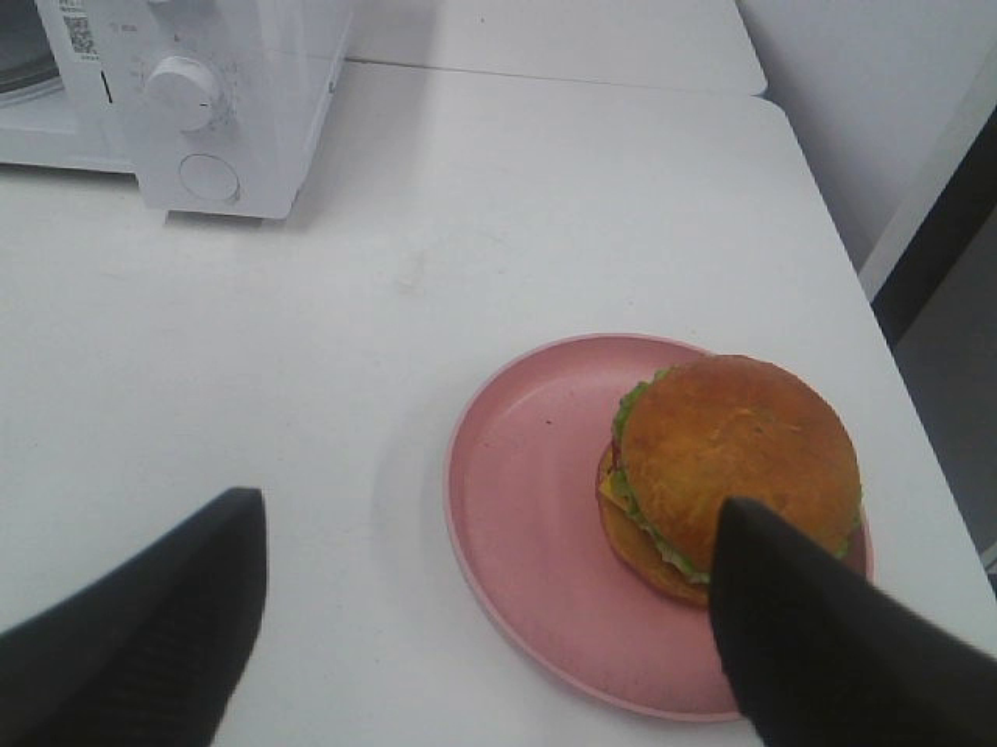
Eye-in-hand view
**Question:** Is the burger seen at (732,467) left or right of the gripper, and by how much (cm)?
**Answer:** right 9.6 cm

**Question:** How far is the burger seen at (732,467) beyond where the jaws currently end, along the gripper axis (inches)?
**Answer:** 6.6 in

